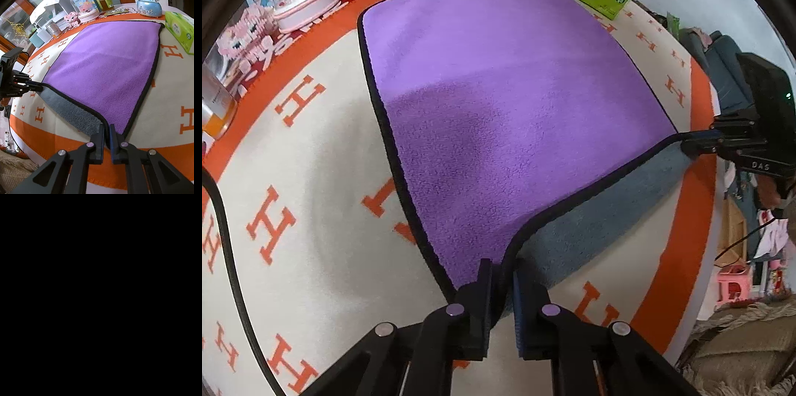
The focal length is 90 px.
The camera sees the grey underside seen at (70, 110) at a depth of 6.6 in.
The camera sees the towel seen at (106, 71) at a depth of 6.7 in.
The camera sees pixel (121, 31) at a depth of 7.8 in.
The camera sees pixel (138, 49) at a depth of 6.2 in.
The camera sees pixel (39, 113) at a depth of 8.9 in.
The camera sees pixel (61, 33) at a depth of 14.9 in.
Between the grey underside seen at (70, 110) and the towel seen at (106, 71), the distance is 4.0 in.
